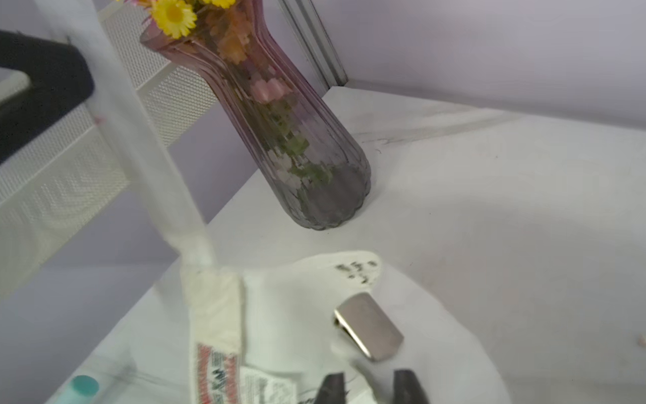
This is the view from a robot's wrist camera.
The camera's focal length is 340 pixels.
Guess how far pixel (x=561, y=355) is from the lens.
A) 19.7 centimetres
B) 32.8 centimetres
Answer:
A) 19.7 centimetres
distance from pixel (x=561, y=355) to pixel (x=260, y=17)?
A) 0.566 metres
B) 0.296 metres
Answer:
B) 0.296 metres
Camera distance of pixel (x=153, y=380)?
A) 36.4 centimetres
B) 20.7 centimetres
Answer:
A) 36.4 centimetres
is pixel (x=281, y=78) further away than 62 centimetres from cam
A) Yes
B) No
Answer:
B) No
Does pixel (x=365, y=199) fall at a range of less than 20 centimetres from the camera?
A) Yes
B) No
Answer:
B) No
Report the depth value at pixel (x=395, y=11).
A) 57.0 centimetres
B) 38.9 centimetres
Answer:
B) 38.9 centimetres
